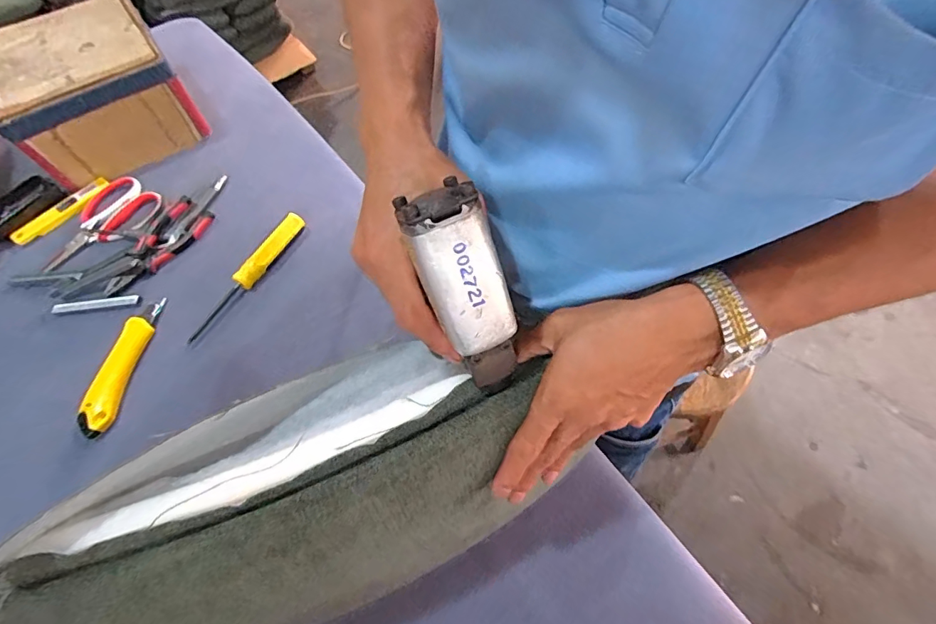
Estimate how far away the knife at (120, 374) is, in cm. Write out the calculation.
Edges: (148, 304), (87, 438)
Real span parallel to the image plane ≈ 16.6 cm
Span in the image = √((148 − 87)² + (438 − 304)²) = 147 px
Focal length ≈ 460 px
Distance = focal length × real span ÷ span in the image = 460 × 16.6 ÷ 147 = 51.9 cm
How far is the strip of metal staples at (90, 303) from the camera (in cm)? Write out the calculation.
Edges: (51, 309), (140, 299)
Real span parallel to the image plane ≈ 11.1 cm
Span in the image = √((140 − 51)² + (309 − 299)²) = 90 px
Distance = focal length × real span ÷ span in the image = 460 × 11.1 ÷ 90 = 56.7 cm
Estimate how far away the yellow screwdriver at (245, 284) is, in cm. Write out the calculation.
Edges: (301, 216), (187, 343)
Real span parallel to the image plane ≈ 20.9 cm
Span in the image = √((301 − 187)² + (343 − 216)²) = 171 px
Distance = focal length × real span ÷ span in the image = 460 × 20.9 ÷ 171 = 56.2 cm
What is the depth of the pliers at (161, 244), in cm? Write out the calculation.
Edges: (108, 280), (215, 197)
Real span parallel to the image plane ≈ 17.4 cm
Span in the image = √((215 − 108)² + (280 − 197)²) = 135 px
Distance = focal length × real span ÷ span in the image = 460 × 17.4 ÷ 135 = 59.3 cm
